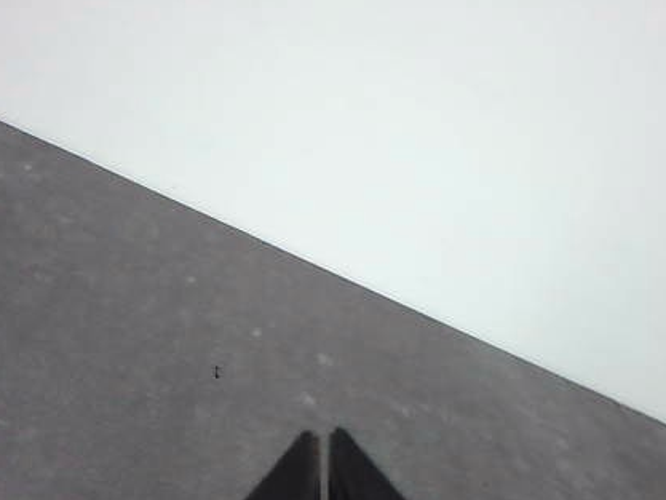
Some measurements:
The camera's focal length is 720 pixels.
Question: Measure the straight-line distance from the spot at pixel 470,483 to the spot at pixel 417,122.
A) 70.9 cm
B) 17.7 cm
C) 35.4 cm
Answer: C) 35.4 cm

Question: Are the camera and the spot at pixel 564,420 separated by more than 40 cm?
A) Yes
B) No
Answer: A) Yes

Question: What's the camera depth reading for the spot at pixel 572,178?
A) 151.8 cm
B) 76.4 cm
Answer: B) 76.4 cm

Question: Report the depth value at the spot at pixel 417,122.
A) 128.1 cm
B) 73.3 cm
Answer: B) 73.3 cm

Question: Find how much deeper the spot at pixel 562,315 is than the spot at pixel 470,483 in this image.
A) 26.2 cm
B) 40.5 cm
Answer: A) 26.2 cm

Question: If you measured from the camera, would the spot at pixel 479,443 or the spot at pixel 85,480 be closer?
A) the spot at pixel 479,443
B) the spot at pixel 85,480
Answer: B) the spot at pixel 85,480

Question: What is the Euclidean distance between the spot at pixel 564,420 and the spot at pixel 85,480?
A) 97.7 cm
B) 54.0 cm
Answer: B) 54.0 cm

